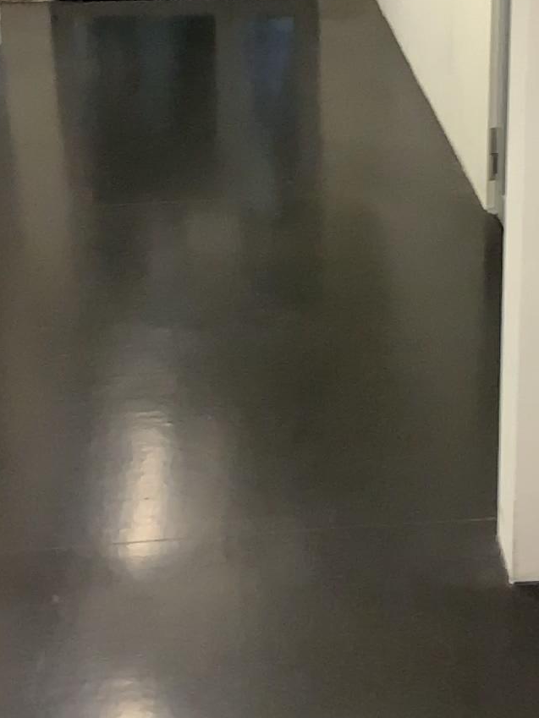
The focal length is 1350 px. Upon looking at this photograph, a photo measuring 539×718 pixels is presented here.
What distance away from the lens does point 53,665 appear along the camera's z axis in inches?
95.2

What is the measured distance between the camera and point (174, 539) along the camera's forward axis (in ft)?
8.96

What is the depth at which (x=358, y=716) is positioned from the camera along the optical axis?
2275 millimetres

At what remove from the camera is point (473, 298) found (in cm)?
365

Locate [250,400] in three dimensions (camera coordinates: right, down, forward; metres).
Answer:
(-0.04, 0.09, 3.22)

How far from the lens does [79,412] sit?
3.18 metres

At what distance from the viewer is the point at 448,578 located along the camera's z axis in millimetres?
2581

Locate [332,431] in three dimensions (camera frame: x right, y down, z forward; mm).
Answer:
(144, 161, 3077)

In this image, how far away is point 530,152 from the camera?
7.16 feet

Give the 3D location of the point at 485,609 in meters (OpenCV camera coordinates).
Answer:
(0.39, 0.45, 2.49)

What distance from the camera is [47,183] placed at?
4592 mm

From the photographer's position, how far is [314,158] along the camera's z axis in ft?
15.5
